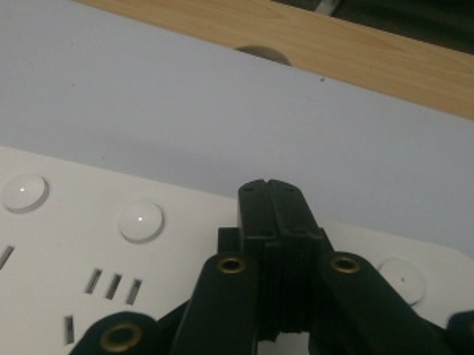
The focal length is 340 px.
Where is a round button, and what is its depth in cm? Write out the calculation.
Position in the image: (26, 190)
Edges: (2, 193), (48, 193)
Span in the image = 48 − 2 = 46 px
True span ≈ 1.4 cm
Depth = focal length × true span / span in the image = 340 × 1.4 / 46 = 10.3 cm
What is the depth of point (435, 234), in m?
0.151
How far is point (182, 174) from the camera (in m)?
0.159
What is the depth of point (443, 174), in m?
0.166
